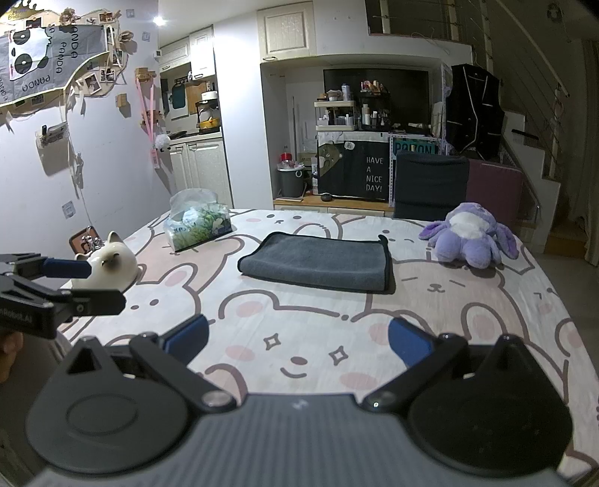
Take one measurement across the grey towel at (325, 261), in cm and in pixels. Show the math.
Physical span ≈ 30.7 cm
Endpoints: (240, 259), (390, 264)
Span in pixels = √((390 − 240)² + (264 − 259)²) = 150 px
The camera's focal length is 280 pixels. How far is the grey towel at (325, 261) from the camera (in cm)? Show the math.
Depth = focal length × physical span ÷ span in pixels = 280 × 30.7 ÷ 150 = 57.3 cm
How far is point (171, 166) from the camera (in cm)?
134.4
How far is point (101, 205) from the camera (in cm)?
95.7
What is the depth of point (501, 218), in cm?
167.8
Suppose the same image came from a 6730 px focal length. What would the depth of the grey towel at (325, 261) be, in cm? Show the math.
Depth = focal length × physical span ÷ span in pixels = 6730 × 30.7 ÷ 150 = 1377.4 cm
